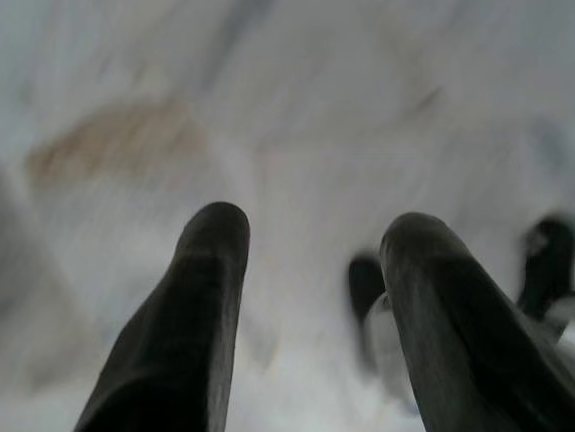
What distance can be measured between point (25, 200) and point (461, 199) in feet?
2.211

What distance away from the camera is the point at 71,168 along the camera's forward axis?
62.6cm

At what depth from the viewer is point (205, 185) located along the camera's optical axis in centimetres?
61.9

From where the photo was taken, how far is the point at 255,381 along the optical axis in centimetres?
63.9

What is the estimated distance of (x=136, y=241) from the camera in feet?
2.062

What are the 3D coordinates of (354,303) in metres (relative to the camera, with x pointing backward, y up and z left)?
(-0.627, -0.134, -0.102)

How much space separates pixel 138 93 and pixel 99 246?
242 millimetres

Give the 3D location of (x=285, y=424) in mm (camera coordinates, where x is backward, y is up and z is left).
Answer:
(-642, -329, 2)

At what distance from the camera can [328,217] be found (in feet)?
2.026

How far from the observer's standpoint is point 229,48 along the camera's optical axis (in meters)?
0.606

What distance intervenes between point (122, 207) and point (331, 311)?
35.8 cm

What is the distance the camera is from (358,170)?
61.1 centimetres

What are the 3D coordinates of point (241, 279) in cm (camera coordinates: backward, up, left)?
(-9.1, -1.4, 1.0)

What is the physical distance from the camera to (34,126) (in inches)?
24.83

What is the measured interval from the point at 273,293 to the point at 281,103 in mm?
287

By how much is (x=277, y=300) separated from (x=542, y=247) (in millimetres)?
405

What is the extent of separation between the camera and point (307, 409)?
64.0 centimetres

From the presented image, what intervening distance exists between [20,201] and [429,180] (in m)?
0.635
